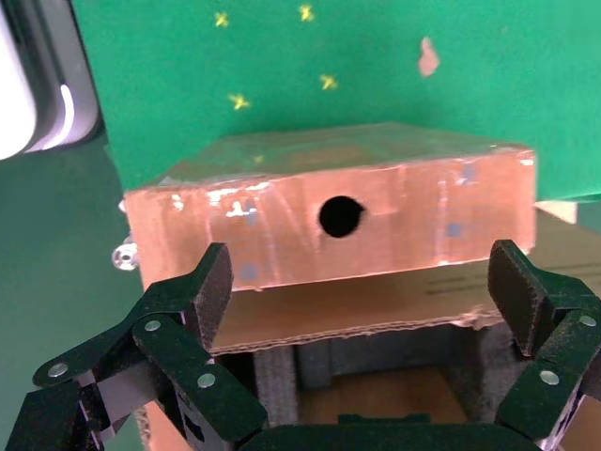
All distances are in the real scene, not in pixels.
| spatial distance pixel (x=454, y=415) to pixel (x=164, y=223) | 44 cm |
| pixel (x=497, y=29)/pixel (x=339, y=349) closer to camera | pixel (x=497, y=29) |
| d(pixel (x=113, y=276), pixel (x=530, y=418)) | 44 cm |
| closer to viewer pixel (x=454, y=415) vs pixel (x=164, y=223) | pixel (x=164, y=223) |
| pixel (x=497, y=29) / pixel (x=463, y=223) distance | 26 cm |
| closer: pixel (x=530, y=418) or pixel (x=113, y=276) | pixel (x=530, y=418) |
